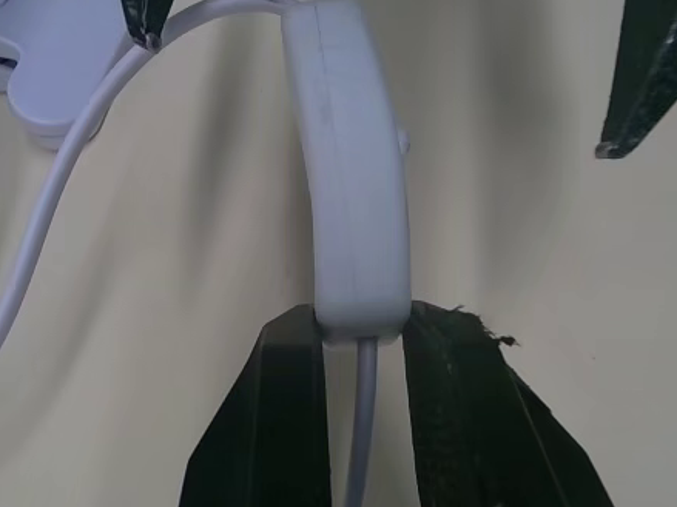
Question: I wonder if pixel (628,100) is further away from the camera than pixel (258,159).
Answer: no

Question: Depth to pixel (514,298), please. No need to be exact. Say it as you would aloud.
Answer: one hundred sixty millimetres

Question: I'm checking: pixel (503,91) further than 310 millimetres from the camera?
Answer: no

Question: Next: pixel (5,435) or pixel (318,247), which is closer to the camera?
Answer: pixel (318,247)

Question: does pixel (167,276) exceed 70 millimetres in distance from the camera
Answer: yes

